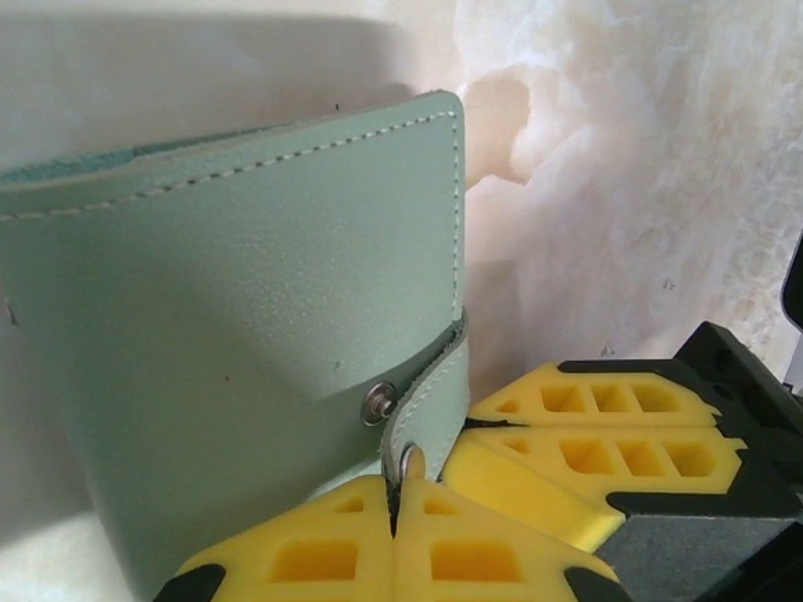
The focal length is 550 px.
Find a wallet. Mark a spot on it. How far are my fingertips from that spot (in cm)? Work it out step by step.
Where the fingertips would meet: at (394, 507), depth ≈ 9.4 cm
Wallet: at (235, 300), depth ≈ 7.2 cm
Forward = object depth − fingertip depth = 7.2 − 9.4 = -2.2 cm
Right of the fingertips ≈ -2.1 cm
Down from the fingertips ≈ -3.5 cm
Total distance = √(forward² + right² + down²) = √((-2.2)² + (-2.1)² + (-3.5)²) = 4.6 cm
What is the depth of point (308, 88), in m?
0.09
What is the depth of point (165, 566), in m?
0.08
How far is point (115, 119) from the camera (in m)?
0.07
